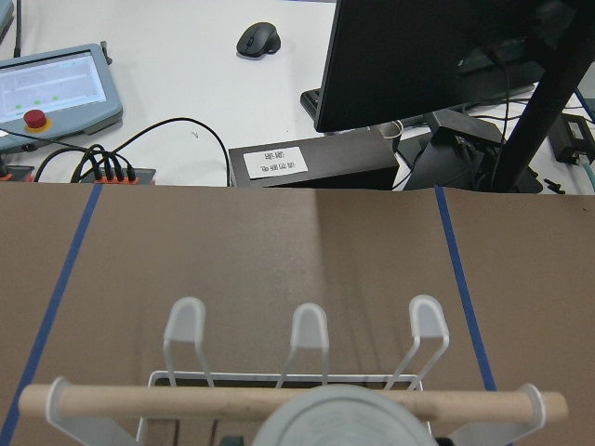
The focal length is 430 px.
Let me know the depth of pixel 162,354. 38.0 centimetres
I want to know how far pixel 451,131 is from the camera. 65.4 centimetres
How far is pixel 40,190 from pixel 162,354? 25.2 centimetres
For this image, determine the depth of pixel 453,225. 48.9 centimetres
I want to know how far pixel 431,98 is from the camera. 54.9 centimetres
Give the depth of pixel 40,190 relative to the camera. 48.4 centimetres
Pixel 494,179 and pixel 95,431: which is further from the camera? Pixel 494,179
